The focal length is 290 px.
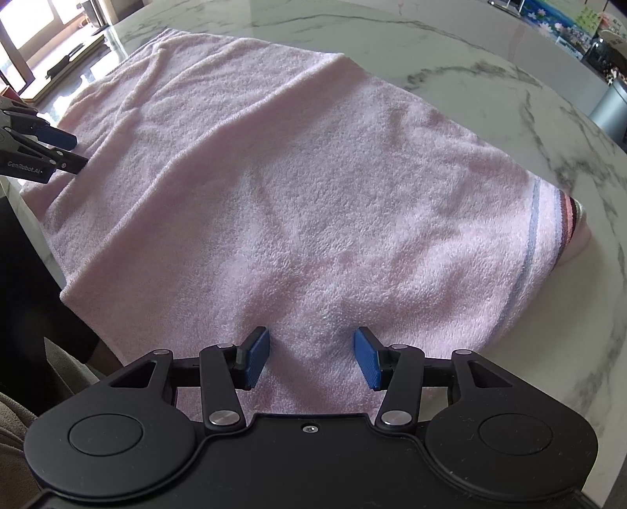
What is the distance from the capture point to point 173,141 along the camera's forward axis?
220 millimetres

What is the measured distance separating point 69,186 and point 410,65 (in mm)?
384

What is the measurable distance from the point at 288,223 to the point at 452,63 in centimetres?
30.8

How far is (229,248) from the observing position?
0.578 ft

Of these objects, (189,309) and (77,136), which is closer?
(189,309)

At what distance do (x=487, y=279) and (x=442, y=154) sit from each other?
0.112 meters

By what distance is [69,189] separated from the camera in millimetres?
204

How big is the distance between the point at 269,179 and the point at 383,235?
0.291 feet

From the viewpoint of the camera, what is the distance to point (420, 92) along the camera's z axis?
247 mm

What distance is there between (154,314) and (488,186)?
25.7cm

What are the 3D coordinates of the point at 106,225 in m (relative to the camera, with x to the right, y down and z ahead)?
(-0.154, -0.029, 0.180)

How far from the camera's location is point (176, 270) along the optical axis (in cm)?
16.5

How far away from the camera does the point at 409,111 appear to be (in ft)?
0.751

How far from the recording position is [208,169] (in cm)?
20.3

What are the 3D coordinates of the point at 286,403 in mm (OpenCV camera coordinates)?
(-14, 75, 145)

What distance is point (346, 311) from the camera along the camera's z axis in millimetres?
162

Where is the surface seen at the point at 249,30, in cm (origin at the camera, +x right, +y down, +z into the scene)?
(-8.7, -32.4, 30.5)

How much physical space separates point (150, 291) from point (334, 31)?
371 millimetres

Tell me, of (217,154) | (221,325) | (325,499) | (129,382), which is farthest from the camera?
(217,154)

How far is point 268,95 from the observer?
0.758 feet

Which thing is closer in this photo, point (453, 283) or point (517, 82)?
point (453, 283)

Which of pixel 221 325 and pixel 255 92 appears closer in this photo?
pixel 221 325

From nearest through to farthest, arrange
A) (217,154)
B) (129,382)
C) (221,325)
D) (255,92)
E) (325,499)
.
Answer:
(325,499)
(129,382)
(221,325)
(217,154)
(255,92)
